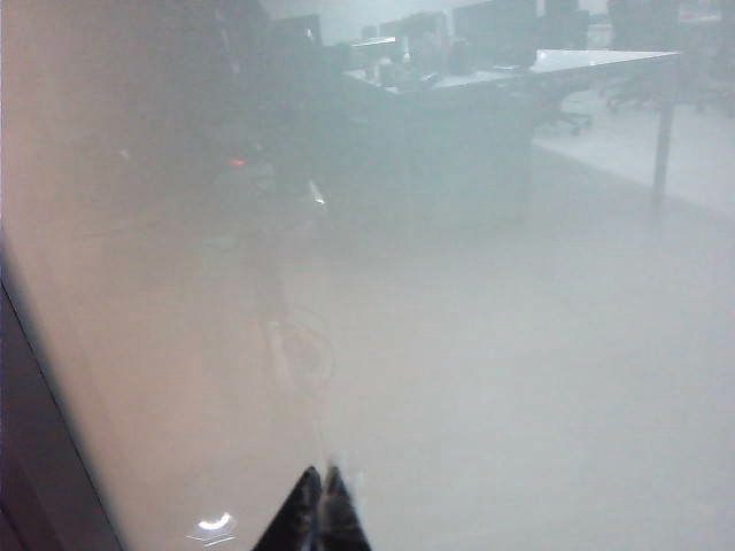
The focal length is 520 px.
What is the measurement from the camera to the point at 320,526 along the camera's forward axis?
81mm

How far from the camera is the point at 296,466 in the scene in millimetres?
368
